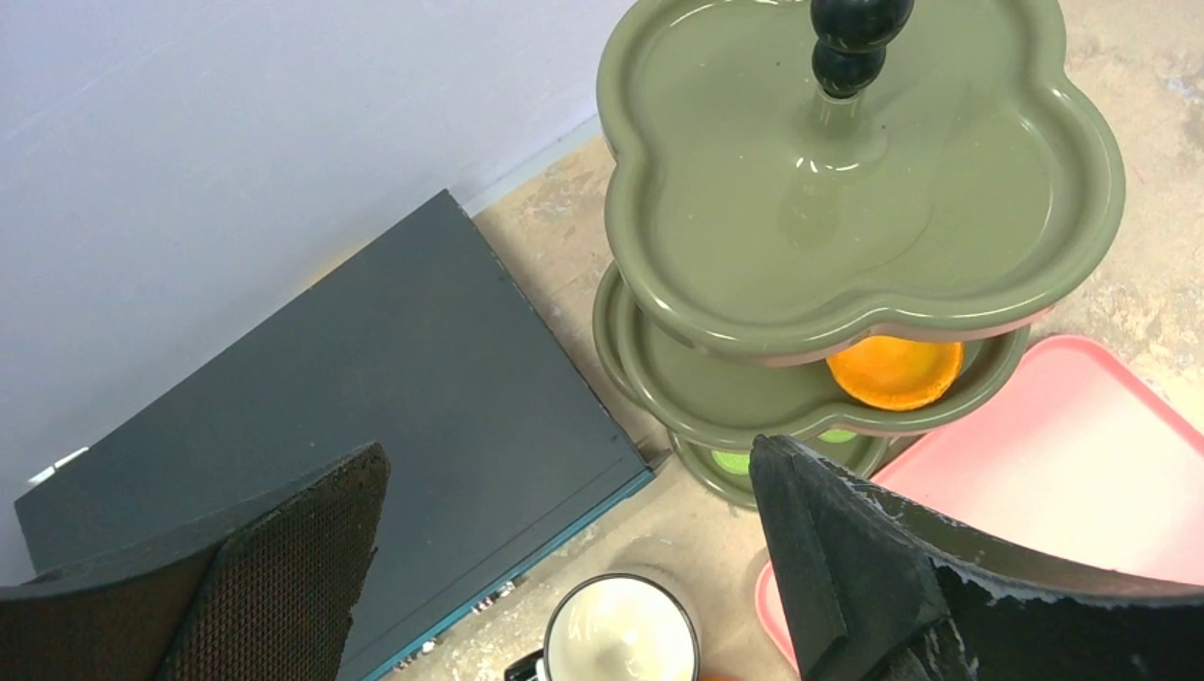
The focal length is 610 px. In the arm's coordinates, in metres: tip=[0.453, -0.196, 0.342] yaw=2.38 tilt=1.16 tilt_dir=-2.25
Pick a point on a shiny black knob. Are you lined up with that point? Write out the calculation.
Shiny black knob: pixel (859, 39)
Where the gripper would land, going straight down: (677, 517)
Gap right in the picture ≈ 0.081 m
Gap up in the picture ≈ 0.125 m
Picture right, in the arm's axes = (cos(yaw), sin(yaw)) = (cos(2.38), sin(2.38)) = (-0.724, 0.690)
Picture up, in the arm's axes = (-sin(yaw), cos(yaw)) = (-0.690, -0.724)
Move = gap right · picture right + gap up · picture up = 0.081 · (-0.724, 0.690) + 0.125 · (-0.690, -0.724) = (-0.145, -0.035) m
Target = tip + move = (0.453, -0.196) + (-0.145, -0.035) = (0.308, -0.231) m
Distance to move = √((-0.145)² + (-0.035)²) = 0.149 m
Lined up (within 0.02 m)? 0.149 ≥ 0.02, so no
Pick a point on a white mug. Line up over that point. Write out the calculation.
White mug: pixel (621, 637)
Where the gripper would land, going straight down: (677, 517)
Gap right in the picture ≈ -0.029 m
Gap up in the picture ≈ -0.072 m
Picture right, in the arm's axes = (cos(yaw), sin(yaw)) = (cos(2.38), sin(2.38)) = (-0.724, 0.690)
Picture up, in the arm's axes = (-sin(yaw), cos(yaw)) = (-0.690, -0.724)
Move = gap right · picture right + gap up · picture up = -0.029 · (-0.724, 0.690) + (-0.072) · (-0.690, -0.724) = (0.071, 0.032) m
Target = tip + move = (0.453, -0.196) + (0.071, 0.032) = (0.524, -0.164) m
Distance to move = √(0.071² + 0.032²) = 0.078 m
Lined up already (within 0.02 m)? 0.078 ≥ 0.02, so no
